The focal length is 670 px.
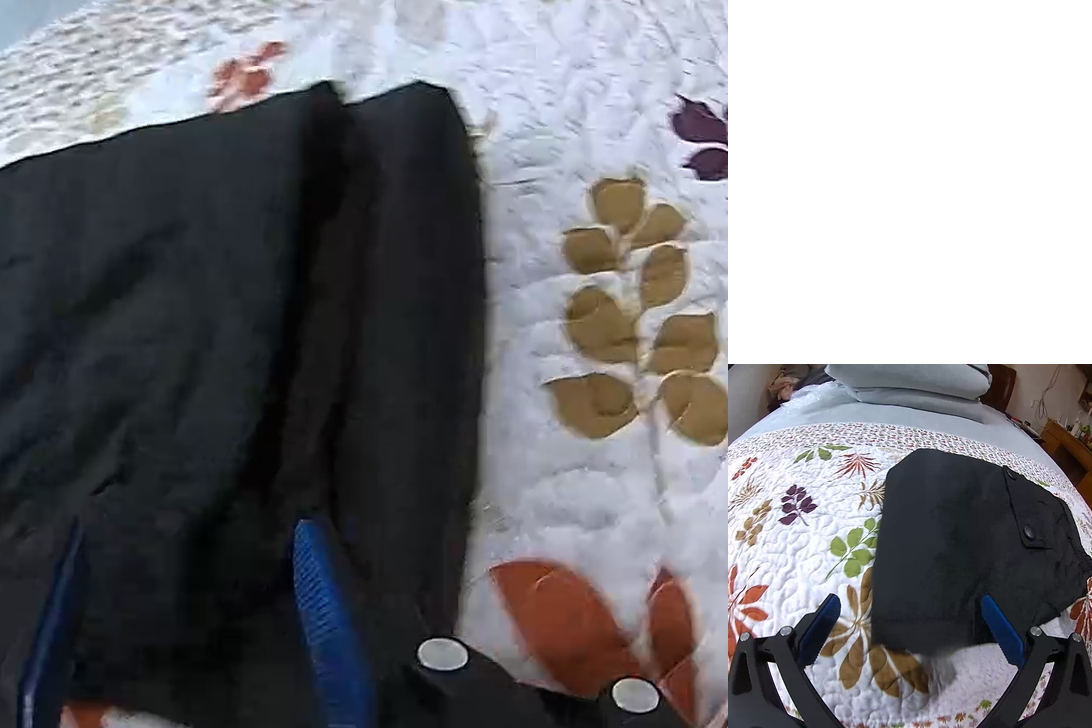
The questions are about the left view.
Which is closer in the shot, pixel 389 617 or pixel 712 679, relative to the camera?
pixel 389 617

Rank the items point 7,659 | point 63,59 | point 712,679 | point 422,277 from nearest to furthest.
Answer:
point 7,659
point 712,679
point 422,277
point 63,59

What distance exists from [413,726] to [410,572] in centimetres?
8.2

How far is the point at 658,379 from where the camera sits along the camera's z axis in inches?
6.88

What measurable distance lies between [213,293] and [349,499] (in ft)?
0.23

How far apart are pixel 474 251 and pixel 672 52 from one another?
121 mm

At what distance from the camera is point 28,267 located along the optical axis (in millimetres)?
220

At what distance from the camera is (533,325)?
200 millimetres

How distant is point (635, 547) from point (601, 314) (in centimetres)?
6.8

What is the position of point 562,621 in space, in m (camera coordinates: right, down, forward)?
(0.054, 0.064, 0.158)

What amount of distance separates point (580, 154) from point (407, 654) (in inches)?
7.32

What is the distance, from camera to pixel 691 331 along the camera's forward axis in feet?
0.58

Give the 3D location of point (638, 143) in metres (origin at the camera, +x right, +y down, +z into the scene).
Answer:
(0.099, -0.074, 0.208)

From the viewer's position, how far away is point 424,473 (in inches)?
6.56

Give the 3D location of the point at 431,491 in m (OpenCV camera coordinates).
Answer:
(0.018, 0.031, 0.166)

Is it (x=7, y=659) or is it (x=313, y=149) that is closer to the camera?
(x=7, y=659)

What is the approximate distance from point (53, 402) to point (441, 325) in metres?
0.12

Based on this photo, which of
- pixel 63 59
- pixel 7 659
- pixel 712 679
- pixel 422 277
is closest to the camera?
pixel 7 659

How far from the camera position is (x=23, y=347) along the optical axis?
20.6cm

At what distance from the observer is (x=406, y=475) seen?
166 mm

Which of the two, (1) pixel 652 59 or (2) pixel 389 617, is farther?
(1) pixel 652 59

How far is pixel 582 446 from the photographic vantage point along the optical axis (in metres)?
0.18

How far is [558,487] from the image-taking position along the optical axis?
0.17 metres
